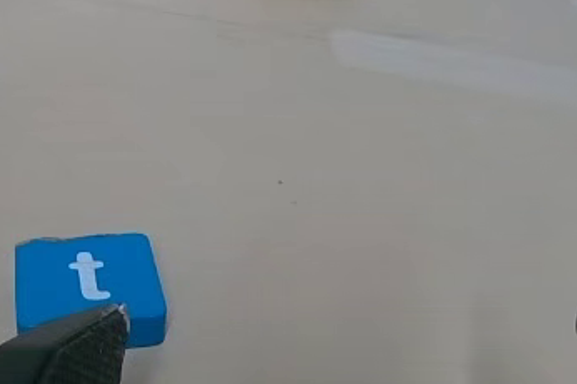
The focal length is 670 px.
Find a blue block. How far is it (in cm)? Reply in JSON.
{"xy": [65, 276], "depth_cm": 14.2}
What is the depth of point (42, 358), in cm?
7.2
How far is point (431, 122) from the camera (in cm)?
26.6
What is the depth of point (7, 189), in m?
0.180
